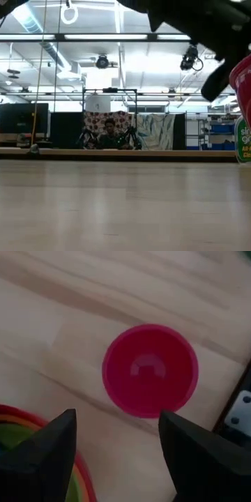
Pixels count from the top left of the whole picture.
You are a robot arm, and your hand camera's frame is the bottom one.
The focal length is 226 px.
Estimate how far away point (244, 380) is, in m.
0.289
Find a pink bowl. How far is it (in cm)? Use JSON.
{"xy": [150, 369], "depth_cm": 31.0}
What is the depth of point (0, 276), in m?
0.378
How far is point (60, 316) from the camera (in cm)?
35.6
